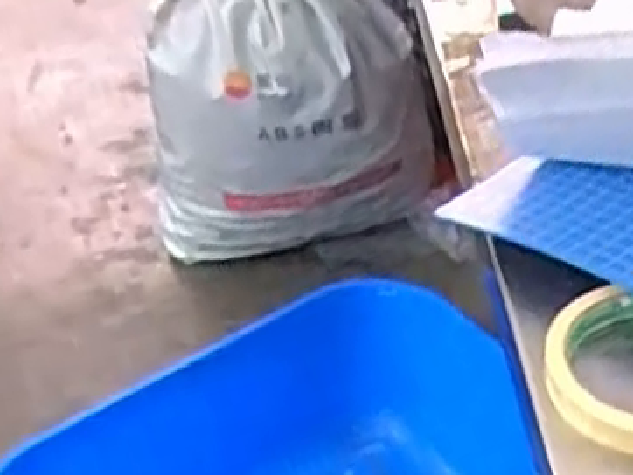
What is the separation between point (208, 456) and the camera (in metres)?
1.36

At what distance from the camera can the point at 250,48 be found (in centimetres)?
145.4

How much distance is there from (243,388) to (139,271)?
0.48 meters

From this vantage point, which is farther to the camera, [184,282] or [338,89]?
[184,282]

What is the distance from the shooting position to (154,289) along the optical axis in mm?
1735

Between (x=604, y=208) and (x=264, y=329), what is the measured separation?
0.82 meters

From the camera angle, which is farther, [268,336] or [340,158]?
[340,158]

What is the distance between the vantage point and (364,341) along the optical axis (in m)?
1.41

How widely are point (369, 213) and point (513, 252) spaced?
1141mm

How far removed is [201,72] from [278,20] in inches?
4.92

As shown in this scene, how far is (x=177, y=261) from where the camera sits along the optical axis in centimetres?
177.5

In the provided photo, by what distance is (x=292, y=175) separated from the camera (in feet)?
5.28

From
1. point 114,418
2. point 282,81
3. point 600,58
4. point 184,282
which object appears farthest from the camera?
point 184,282

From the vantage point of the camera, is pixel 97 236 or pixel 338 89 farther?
pixel 97 236

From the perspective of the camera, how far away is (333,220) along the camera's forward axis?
5.565ft

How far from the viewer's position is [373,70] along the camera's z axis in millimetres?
1515

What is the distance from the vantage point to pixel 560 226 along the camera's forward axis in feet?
1.94

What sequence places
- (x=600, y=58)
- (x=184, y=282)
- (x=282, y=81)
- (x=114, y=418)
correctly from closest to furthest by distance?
(x=600, y=58) < (x=114, y=418) < (x=282, y=81) < (x=184, y=282)

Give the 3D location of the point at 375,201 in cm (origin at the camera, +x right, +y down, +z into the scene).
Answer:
(8.6, -5.3, 168.5)

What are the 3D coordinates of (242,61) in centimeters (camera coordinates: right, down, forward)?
(-9.6, -22.6, 146.8)

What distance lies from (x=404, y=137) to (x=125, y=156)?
28.02 inches

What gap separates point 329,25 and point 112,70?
0.92 m

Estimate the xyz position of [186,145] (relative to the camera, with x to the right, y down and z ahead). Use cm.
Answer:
(-17.7, -12.5, 154.9)
